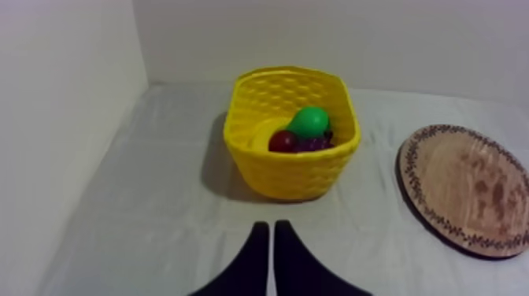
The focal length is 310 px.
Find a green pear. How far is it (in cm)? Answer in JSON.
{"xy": [308, 122], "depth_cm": 49.7}
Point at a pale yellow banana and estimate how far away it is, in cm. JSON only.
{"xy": [264, 134], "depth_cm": 55.0}
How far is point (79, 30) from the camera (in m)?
0.424
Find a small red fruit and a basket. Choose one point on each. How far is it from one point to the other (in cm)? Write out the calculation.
Small red fruit: at (282, 142), depth ≈ 48.4 cm
Basket: at (291, 169), depth ≈ 38.7 cm
Offset in the image plane ≈ 3.8 cm
Depth offset = 48.4 - 38.7 = 9.7 cm
Total distance = sqrt(offset in the image plane^2 + depth offset^2) = sqrt(3.8^2 + 9.7^2) = 10.4 cm
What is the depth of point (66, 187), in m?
0.420
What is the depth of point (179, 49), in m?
0.682
